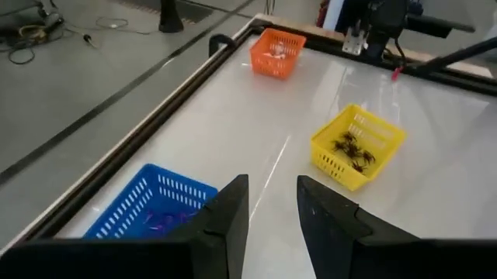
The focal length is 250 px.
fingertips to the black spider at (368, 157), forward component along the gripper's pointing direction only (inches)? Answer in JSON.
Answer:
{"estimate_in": 12.8}
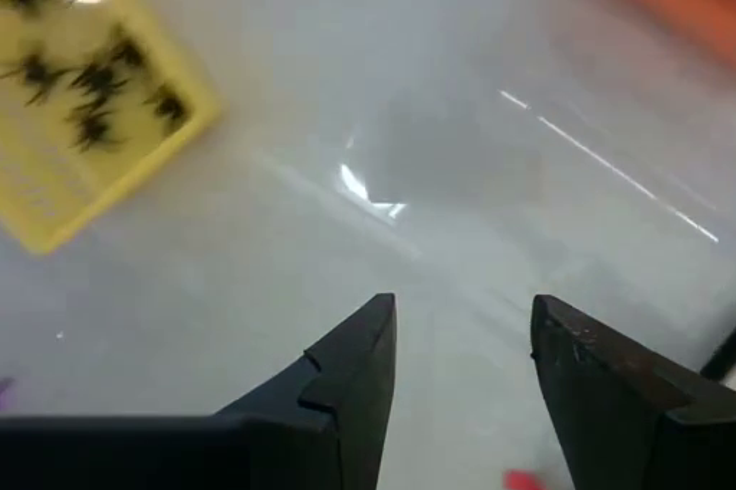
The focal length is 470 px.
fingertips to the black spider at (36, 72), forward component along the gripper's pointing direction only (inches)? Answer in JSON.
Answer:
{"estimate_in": 6.8}
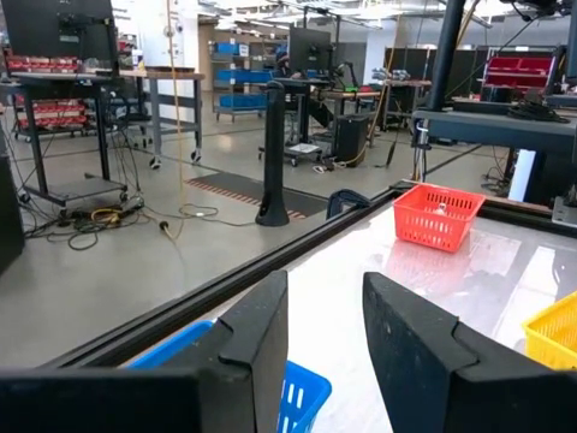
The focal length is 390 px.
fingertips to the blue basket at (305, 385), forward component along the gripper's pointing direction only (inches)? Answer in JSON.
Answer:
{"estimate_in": 3.8}
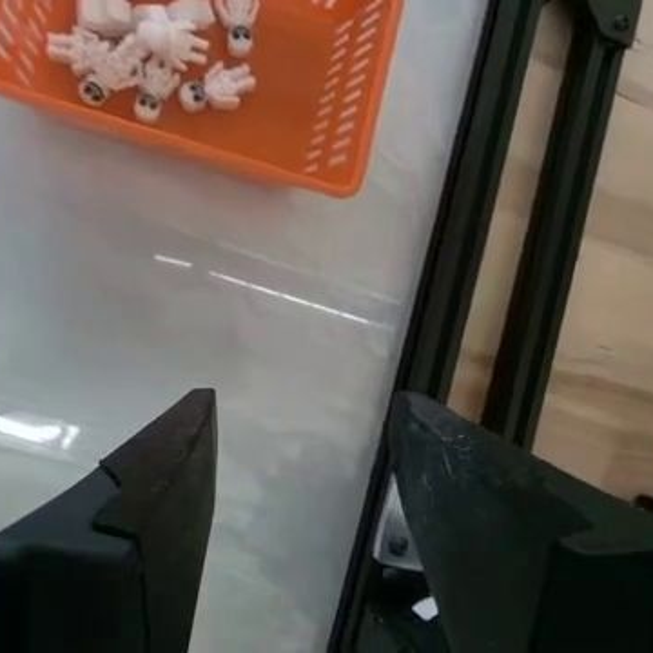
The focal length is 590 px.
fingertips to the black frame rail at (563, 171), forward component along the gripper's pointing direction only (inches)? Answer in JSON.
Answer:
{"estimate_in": 8.7}
